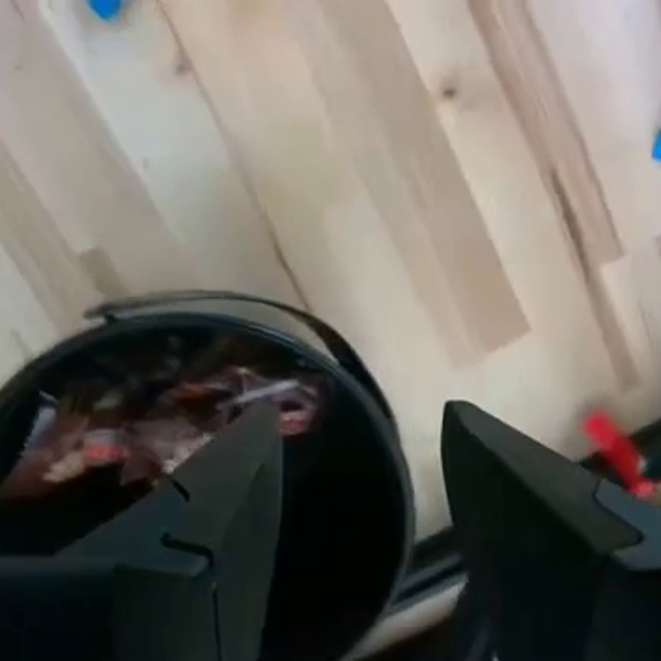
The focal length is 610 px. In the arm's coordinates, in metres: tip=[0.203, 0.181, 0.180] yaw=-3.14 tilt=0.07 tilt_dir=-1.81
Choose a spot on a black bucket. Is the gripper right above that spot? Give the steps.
Black bucket: pixel (346, 540)
Going straight down, the gripper lands at: (336, 254)
Offset right in the picture ≈ 0.001 m
Offset up in the picture ≈ -0.098 m
Picture right, in the arm's axes = (cos(yaw), sin(yaw)) = (cos(-3.14), sin(-3.14)) = (-1.000, -0.002)
Picture up, in the arm's axes = (-sin(yaw), cos(yaw)) = (0.002, -1.000)
Move = offset right * picture right + offset up * picture up = 0.001 * (-1.000, -0.002) + (-0.098) * (0.002, -1.000) = (-0.001, 0.098) m
New position = tip + move = (0.203, 0.181) + (-0.001, 0.098) = (0.202, 0.279) m
Distance to move = sqrt((-0.001)^2 + 0.098^2) = 0.098 m
Lined up (within 0.02 m)? 0.098 >= 0.02, so no
